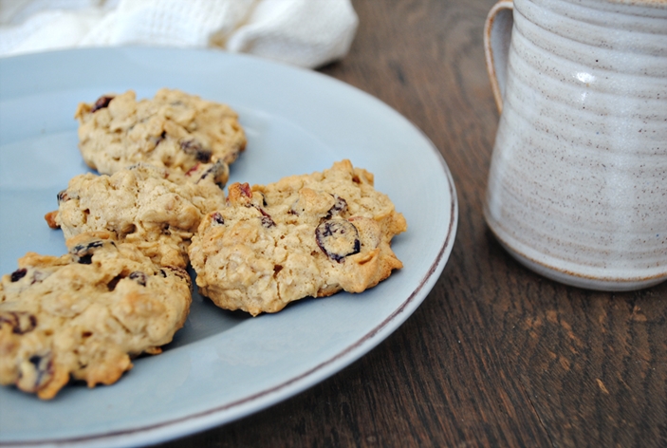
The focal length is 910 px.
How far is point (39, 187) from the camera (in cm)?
34.7
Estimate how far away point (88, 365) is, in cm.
25.0
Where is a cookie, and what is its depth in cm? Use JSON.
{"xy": [297, 240], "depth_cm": 28.5}
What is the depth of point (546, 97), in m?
0.289
